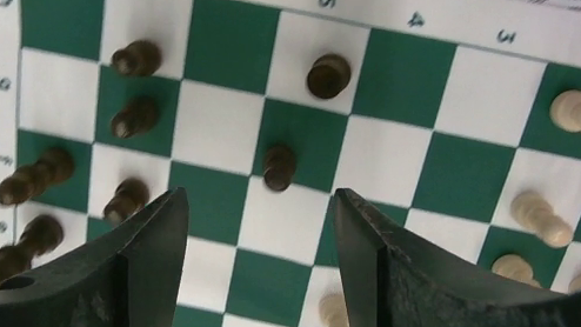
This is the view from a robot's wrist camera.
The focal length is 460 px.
If the robot visits the small dark brown chess pawn near <28, 181> first and then the small dark-brown wooden pawn near <131, 195>, which way does it travel between them, left or right?
Answer:
right
Would you agree or disagree with calling it a mistake to say the small dark brown chess pawn near <28, 181> is right of the gripper from the camera's view?
Answer:
agree
